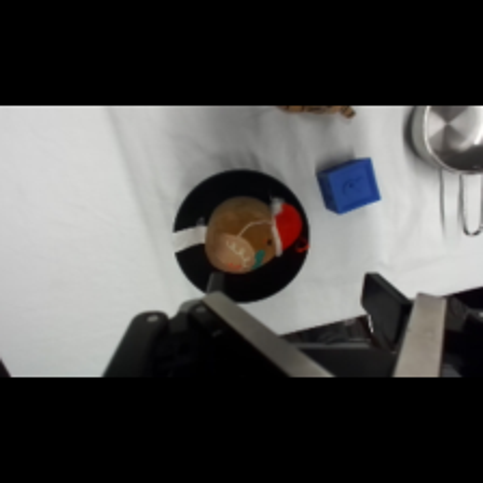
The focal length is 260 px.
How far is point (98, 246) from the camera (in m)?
0.394
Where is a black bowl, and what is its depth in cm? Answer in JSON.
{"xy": [205, 199], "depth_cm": 34.4}
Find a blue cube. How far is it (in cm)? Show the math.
Position in the image: (350, 186)
Endpoints: (343, 166), (357, 207)
Size in pixels = √((357 − 343)² + (207 − 166)²) = 43 px
True size ≈ 5.5 cm
Distance from the camera = focal length × true size / size in pixels = 260 × 5.5 / 43 = 33.3 cm
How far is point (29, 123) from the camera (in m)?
0.347
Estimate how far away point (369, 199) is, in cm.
33.0
